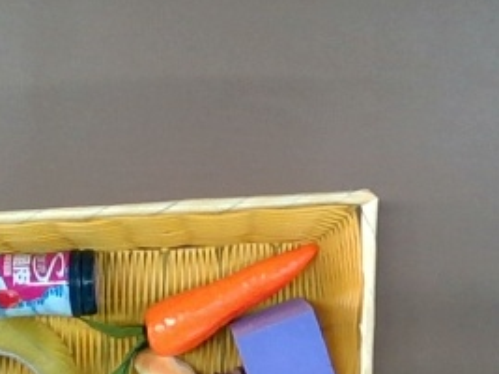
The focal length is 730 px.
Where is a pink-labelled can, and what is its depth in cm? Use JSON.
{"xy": [25, 285], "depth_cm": 50.2}
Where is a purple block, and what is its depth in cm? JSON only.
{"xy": [283, 346], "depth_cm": 51.7}
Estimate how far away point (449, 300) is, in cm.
57.2
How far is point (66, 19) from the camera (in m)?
0.53
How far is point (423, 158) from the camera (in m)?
0.56
